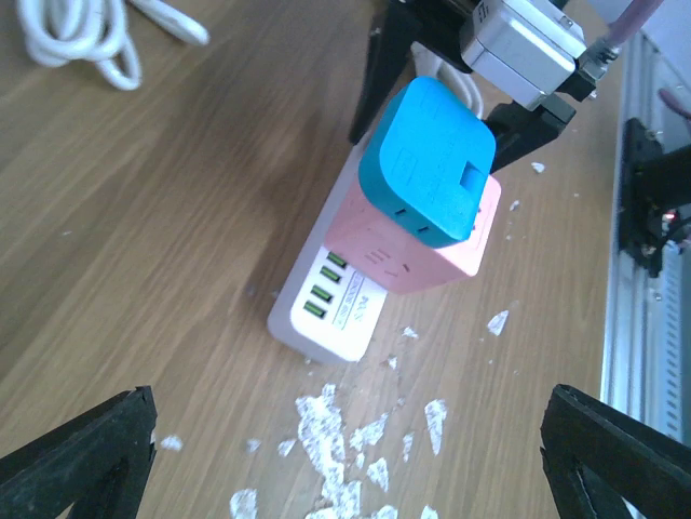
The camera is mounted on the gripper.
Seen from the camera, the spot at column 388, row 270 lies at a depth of 0.22 m.
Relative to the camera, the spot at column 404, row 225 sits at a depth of 0.18 m.
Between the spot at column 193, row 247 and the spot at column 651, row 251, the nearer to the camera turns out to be the spot at column 193, row 247.
